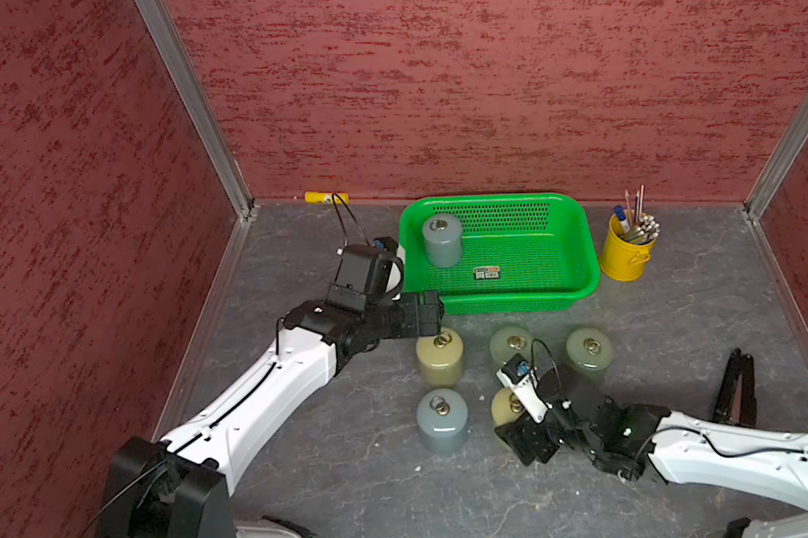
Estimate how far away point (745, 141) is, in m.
1.141
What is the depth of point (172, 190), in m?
0.992
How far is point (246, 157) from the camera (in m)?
1.177
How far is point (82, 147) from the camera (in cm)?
76.4
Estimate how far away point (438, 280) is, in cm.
109.2
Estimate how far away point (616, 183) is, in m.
1.234
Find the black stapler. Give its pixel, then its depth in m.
(737, 405), 0.915 m
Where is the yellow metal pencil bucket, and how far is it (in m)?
(624, 260), 1.048 m
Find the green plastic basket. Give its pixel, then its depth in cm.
(523, 253), 114.4 cm
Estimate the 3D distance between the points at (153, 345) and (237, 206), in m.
0.406
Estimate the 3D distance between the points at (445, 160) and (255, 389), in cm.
76.9
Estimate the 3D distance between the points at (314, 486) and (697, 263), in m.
0.849
